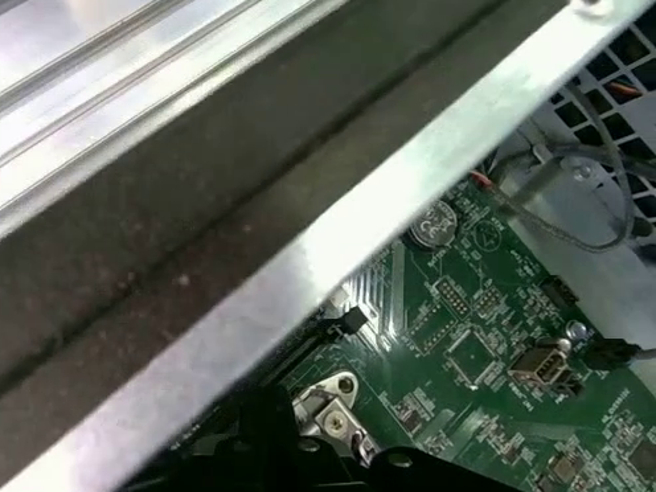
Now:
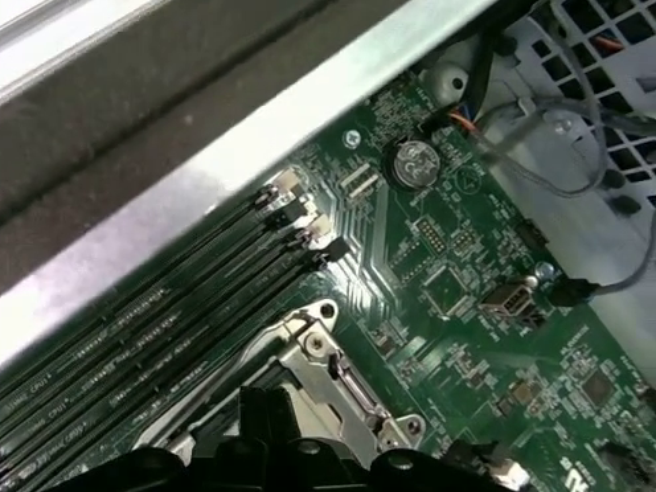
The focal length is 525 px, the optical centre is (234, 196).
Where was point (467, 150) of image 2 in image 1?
[484, 204]
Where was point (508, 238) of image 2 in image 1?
[534, 297]
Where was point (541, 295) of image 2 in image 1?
[575, 358]
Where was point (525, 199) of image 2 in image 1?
[548, 252]
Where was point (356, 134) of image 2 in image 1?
hidden
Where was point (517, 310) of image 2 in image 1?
[552, 377]
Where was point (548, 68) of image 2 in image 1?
[561, 114]
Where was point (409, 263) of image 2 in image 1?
[431, 328]
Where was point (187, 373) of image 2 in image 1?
hidden
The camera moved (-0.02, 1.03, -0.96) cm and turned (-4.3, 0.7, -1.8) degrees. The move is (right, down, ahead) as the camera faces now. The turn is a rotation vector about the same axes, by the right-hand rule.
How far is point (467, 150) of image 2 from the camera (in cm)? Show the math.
Match in image 1: (484, 204)
Lens distortion: small
Corrected for the turn = (484, 204) rotated by (4.3, -0.7, 1.8) degrees = (477, 172)
Parallax in y = 172 − 150 = 22 px
Pixels from centre = 172 − 196 = -24 px
Depth = (focal length × move down − pixels from centre × move ahead) / parallax = (525 × 1.03 − (-24) × (-0.96)) / 22 = (540.75 − 23.04) / 22 = 517.71 / 22 = 23.5 cm
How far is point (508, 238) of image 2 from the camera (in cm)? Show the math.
Match in image 1: (534, 297)
Lens distortion: small
Corrected for the turn = (534, 297) rotated by (4.3, -0.7, 1.8) degrees = (519, 265)
Parallax in y = 265 − 238 = 27 px
Pixels from centre = 265 − 196 = 69 px
Depth = (focal length × move down − pixels from centre × move ahead) / parallax = (525 × 1.03 − 69 × (-0.96)) / 27 = (540.75 − (-66.24)) / 27 = 606.99 / 27 = 22.5 cm
